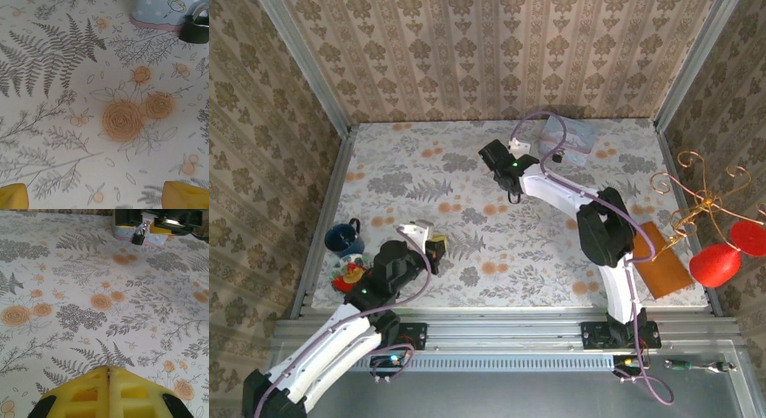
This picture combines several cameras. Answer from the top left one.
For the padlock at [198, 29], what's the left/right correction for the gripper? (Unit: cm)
The horizontal offset in the image from the tool tip to the padlock at [198, 29] is 11.1 centimeters to the right.
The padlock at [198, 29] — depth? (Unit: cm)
The z-distance from the camera to the padlock at [198, 29] is 21.9 centimeters.
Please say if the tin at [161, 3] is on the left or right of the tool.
In this image, the tin at [161, 3] sits on the gripper's right.
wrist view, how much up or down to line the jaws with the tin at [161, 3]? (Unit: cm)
The tool-frame vertical offset from the gripper line to the tin at [161, 3] comes out to 8.3 centimeters up.
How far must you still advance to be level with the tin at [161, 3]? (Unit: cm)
Only counting the approach direction, the tin at [161, 3] is forward of the fingertip plane by 16.9 centimeters.
